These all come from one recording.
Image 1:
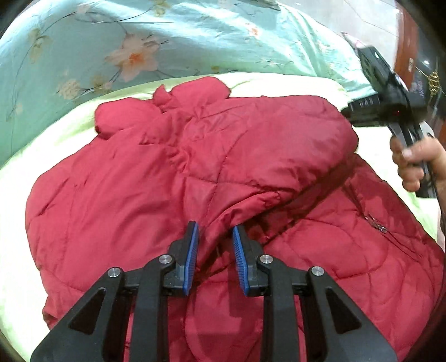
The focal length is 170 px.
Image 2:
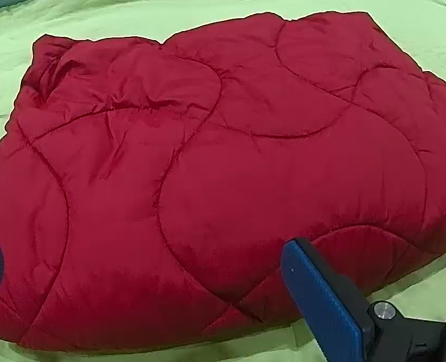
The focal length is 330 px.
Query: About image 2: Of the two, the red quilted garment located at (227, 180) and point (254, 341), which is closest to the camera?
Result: red quilted garment located at (227, 180)
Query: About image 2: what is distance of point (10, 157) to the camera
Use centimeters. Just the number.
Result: 21.7
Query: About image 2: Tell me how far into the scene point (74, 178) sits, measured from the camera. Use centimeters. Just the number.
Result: 20.6
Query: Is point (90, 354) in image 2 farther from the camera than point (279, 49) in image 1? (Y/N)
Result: N.
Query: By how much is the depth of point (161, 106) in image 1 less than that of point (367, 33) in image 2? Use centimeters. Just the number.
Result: 8.6
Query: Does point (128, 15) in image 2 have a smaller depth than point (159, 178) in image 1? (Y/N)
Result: N.
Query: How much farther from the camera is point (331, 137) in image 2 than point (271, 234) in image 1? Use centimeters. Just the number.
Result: 8.6
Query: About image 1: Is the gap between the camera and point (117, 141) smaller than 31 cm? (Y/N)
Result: Y.
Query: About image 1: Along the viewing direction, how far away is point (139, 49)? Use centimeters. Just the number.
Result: 24.0
